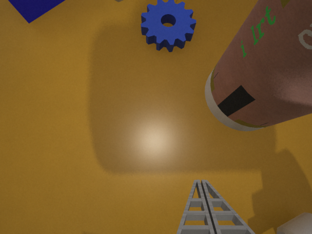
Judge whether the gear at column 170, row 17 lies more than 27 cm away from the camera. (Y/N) N
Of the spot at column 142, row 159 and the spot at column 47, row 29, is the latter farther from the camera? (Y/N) Y
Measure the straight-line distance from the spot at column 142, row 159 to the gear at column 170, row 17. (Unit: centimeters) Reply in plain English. About 12.0 cm apart.
